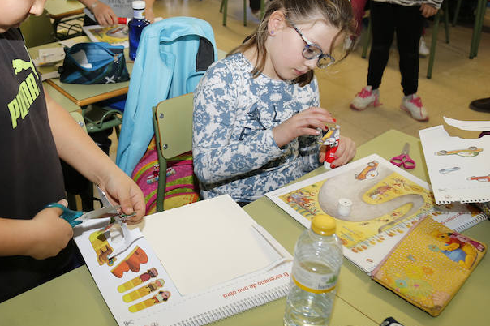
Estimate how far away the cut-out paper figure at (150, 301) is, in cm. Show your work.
Edge pixels: (128, 310), (170, 292)
Physical size ~ 8.3 cm
Size in pixels = sqrt((170 - 128)**2 + (310 - 292)**2) = 46 px
Focal length ~ 500 px
Distance from the camera = focal length * physical size / size in pixels = 500 * 8.3 / 46 = 90.2 cm
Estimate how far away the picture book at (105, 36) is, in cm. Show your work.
Edge pixels: (83, 32), (127, 32)
Physical size ~ 21.3 cm
Size in pixels = 127 - 83 = 44 px
Distance from the camera = focal length * physical size / size in pixels = 500 * 21.3 / 44 = 242.0 cm
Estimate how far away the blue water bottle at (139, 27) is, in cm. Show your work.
Edge pixels: (144, 1), (130, 59)
Physical size ~ 26.0 cm
Size in pixels = sqrt((144 - 130)**2 + (59 - 1)**2) = 60 px
Distance from the camera = focal length * physical size / size in pixels = 500 * 26.0 / 60 = 216.7 cm
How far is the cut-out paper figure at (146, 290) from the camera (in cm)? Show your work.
Edge pixels: (123, 301), (164, 281)
Physical size ~ 8.5 cm
Size in pixels = sqrt((164 - 123)**2 + (301 - 281)**2) = 46 px
Distance from the camera = focal length * physical size / size in pixels = 500 * 8.5 / 46 = 92.4 cm
